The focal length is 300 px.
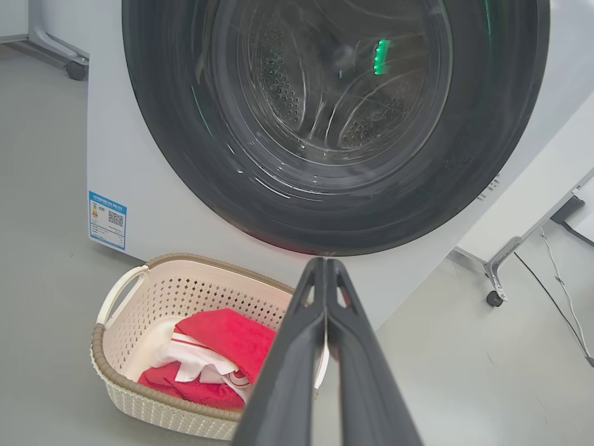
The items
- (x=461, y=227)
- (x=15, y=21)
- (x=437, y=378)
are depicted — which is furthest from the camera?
(x=15, y=21)

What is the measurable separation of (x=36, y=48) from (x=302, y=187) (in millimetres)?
1013

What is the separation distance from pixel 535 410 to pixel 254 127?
2.877 ft

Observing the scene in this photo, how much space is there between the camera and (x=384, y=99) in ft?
1.12

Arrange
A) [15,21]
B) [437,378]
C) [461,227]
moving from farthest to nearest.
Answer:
1. [15,21]
2. [437,378]
3. [461,227]

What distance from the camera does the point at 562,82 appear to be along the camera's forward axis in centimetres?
27.9

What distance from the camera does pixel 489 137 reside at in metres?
0.30

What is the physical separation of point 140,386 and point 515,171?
18.34 inches

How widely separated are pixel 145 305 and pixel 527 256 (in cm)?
161.0

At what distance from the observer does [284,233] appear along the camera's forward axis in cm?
41.2

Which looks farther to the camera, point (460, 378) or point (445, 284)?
point (445, 284)

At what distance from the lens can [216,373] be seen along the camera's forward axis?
0.35 meters

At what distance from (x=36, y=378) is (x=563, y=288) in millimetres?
1768

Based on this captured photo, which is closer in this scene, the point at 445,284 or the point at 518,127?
the point at 518,127

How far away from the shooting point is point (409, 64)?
0.31 meters

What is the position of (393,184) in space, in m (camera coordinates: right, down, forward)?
(0.115, -0.046, 0.355)

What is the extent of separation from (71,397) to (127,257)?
238 millimetres

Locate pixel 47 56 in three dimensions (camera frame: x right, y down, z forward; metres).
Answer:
(-0.696, -0.465, 0.903)

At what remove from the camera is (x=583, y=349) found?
936 millimetres

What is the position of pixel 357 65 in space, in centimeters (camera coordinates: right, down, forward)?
(6.7, -17.4, 33.4)

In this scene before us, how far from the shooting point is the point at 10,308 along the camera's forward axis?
0.39 m

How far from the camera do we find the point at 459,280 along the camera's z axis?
3.018 ft
